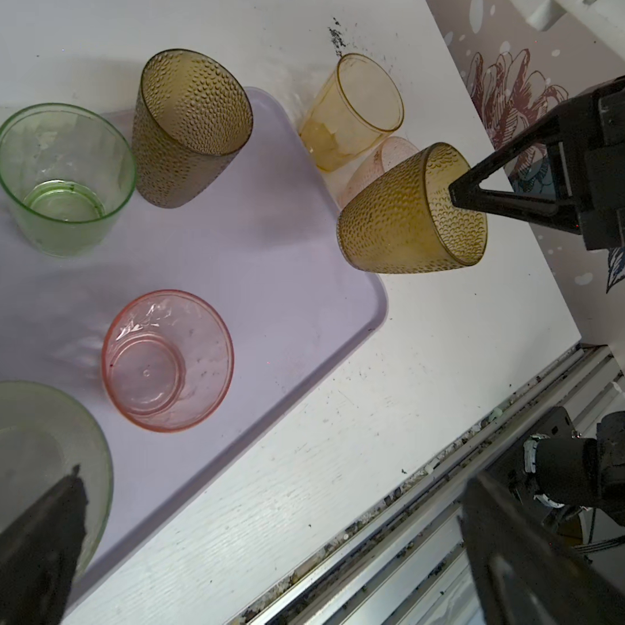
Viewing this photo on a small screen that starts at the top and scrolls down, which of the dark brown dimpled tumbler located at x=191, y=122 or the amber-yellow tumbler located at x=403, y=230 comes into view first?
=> the dark brown dimpled tumbler
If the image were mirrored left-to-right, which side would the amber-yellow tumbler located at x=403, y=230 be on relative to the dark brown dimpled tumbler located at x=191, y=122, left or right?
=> left
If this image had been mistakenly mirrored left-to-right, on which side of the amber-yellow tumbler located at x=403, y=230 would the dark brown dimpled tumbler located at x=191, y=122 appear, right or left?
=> right
